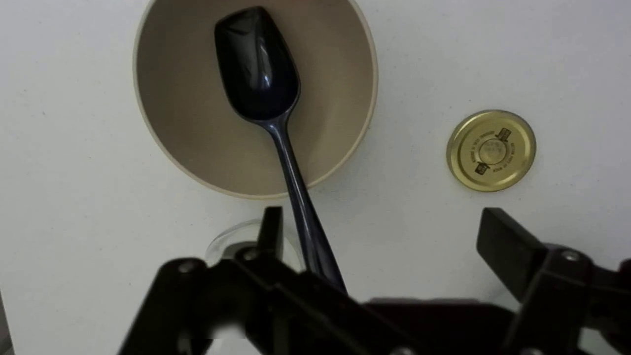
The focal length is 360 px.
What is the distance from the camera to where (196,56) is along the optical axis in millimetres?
270

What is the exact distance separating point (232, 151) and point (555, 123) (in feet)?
0.835

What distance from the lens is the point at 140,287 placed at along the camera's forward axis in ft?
1.128

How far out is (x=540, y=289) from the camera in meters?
0.092

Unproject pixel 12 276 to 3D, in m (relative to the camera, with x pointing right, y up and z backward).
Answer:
(-0.293, -0.093, -0.348)

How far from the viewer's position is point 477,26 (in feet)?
0.902

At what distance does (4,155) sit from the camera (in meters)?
0.319

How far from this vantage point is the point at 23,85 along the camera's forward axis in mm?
304

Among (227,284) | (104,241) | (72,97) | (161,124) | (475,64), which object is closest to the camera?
(227,284)

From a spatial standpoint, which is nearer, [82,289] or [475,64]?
[475,64]

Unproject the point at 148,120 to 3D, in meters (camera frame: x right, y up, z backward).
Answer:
(-0.108, 0.038, -0.232)

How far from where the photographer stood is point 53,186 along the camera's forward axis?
0.323 meters

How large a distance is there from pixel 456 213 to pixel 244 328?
0.244 meters

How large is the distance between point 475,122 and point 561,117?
0.070 metres

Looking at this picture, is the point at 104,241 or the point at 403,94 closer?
the point at 403,94

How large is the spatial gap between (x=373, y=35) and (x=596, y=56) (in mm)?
170

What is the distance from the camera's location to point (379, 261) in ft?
1.071

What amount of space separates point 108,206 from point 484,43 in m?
0.344

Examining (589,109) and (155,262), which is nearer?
(589,109)

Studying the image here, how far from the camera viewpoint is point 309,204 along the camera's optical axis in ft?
0.733

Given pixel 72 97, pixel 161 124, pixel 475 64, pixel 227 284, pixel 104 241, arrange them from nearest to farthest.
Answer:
1. pixel 227 284
2. pixel 161 124
3. pixel 475 64
4. pixel 72 97
5. pixel 104 241

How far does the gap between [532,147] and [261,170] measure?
213 millimetres

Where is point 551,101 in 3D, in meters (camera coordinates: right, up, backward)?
(0.184, 0.061, -0.284)
